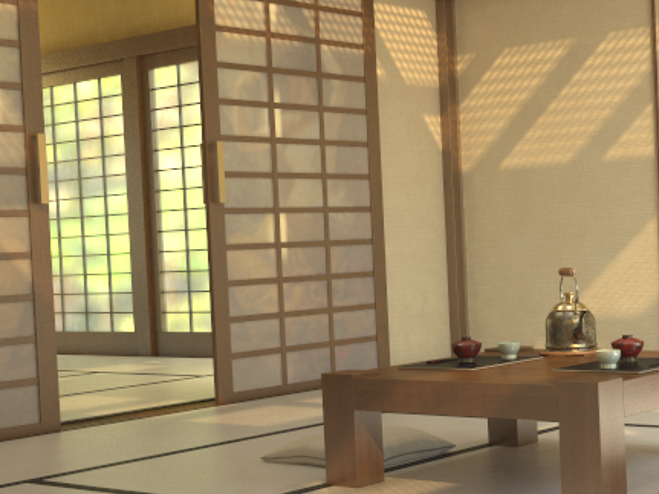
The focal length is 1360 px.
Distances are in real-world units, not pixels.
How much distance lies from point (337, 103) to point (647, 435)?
3.13 meters

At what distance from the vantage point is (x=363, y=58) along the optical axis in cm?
760

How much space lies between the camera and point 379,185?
765 cm

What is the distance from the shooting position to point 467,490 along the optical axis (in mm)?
4004

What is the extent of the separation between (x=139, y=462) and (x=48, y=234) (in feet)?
4.79

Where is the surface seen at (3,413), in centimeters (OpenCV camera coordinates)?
(-137, 70, 580)

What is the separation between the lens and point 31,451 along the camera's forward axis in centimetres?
535

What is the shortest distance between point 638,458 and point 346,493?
1.02m

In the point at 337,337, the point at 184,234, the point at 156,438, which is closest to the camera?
the point at 156,438

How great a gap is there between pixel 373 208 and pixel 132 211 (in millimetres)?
3174

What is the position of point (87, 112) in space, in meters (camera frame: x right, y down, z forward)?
(-1.86, -1.04, 10.70)

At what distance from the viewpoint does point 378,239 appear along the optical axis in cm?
762

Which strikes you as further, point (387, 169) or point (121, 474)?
point (387, 169)

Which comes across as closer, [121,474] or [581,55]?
[121,474]

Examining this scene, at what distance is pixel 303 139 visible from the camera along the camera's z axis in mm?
7211

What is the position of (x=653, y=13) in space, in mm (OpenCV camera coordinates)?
(1773, -1280, 7354)

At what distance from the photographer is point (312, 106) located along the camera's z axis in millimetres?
7270

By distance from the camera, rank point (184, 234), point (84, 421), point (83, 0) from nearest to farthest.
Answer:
point (84, 421)
point (184, 234)
point (83, 0)

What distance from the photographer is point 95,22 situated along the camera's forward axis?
10.6 meters

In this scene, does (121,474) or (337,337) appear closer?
(121,474)

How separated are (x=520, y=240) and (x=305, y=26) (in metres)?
1.86

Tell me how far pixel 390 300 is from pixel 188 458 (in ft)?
10.0

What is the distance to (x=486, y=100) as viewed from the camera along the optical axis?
8155 mm
